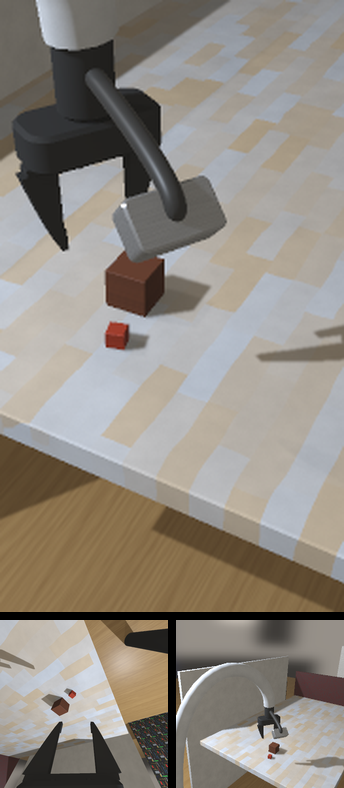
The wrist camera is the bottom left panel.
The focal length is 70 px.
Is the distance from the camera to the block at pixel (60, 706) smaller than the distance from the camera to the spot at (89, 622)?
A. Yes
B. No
A. Yes
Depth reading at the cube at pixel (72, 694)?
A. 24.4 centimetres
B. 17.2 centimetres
A. 24.4 centimetres
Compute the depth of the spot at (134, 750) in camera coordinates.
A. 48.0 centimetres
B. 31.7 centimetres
A. 48.0 centimetres
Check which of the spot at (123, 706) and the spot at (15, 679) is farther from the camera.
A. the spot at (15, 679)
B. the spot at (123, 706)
B. the spot at (123, 706)
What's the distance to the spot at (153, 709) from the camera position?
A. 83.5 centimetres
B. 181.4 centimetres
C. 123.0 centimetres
C. 123.0 centimetres
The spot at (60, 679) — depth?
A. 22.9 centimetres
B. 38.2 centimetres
A. 22.9 centimetres
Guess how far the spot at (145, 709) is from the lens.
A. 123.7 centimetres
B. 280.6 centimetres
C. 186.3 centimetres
A. 123.7 centimetres
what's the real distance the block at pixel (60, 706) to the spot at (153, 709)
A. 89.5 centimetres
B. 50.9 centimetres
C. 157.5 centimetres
C. 157.5 centimetres
